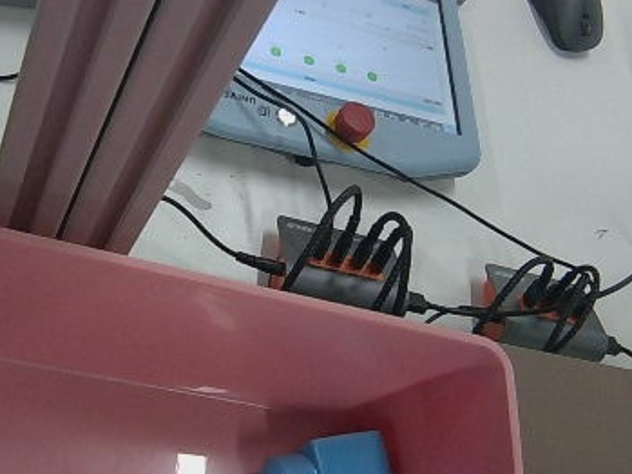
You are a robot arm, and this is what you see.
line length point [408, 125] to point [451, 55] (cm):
11
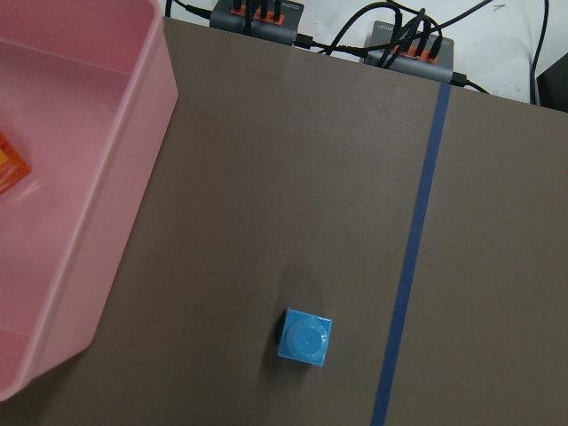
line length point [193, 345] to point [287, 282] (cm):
8
